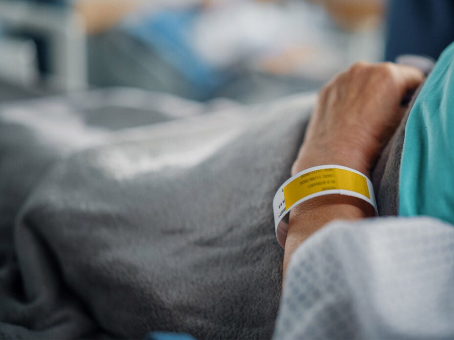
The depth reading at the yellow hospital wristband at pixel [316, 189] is 18 in.
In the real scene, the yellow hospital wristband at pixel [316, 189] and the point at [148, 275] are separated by 7 in, point to point.
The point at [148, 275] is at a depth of 21 in.
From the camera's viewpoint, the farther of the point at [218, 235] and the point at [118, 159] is the point at [118, 159].
